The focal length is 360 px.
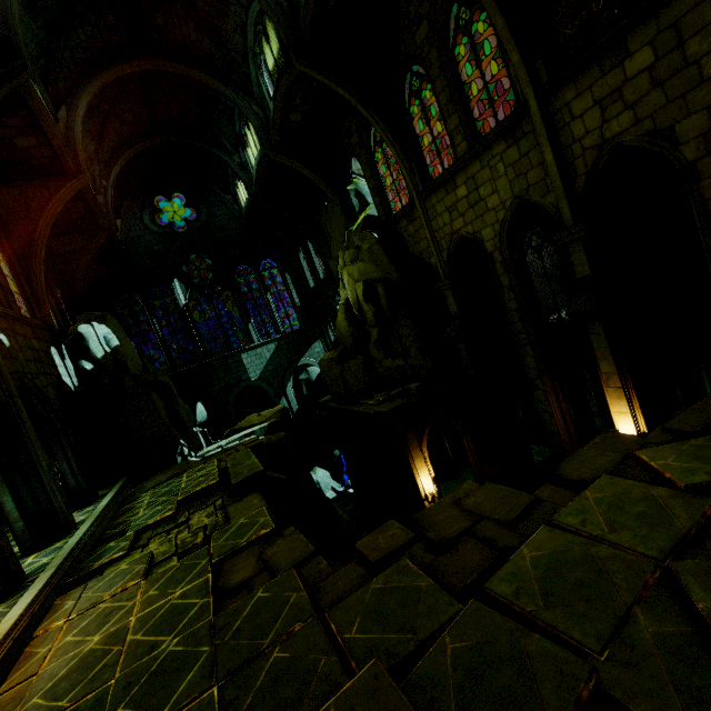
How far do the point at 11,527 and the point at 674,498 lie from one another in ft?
46.2

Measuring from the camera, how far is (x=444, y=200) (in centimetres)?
1441

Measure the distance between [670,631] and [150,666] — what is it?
5.14 meters

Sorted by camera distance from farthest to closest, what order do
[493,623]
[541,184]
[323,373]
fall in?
[323,373]
[541,184]
[493,623]

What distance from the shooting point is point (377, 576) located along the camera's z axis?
4422 millimetres

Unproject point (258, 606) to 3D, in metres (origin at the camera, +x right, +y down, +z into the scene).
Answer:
(-1.22, 3.14, 4.45)

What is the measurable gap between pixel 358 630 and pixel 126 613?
4.08 meters

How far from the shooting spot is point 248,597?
4.70 meters

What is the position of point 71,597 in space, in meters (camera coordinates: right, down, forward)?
(-5.13, 4.37, 6.43)

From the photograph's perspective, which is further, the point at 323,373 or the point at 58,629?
the point at 323,373

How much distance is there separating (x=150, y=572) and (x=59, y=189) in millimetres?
16647

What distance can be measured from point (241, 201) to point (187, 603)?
29.3 metres

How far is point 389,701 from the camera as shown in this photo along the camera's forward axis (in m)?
2.66

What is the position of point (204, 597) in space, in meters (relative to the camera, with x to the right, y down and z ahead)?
(-2.14, 3.44, 5.06)

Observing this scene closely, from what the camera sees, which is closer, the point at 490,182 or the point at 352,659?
the point at 352,659

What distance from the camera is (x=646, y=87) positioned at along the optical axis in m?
8.12

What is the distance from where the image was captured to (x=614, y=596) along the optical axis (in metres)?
2.99

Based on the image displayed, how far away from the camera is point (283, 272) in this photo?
31.0 metres

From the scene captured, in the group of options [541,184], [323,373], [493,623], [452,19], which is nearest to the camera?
[493,623]

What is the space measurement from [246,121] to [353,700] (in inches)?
1015

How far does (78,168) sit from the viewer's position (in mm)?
15594

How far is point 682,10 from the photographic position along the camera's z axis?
725cm

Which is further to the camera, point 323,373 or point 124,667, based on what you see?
point 323,373
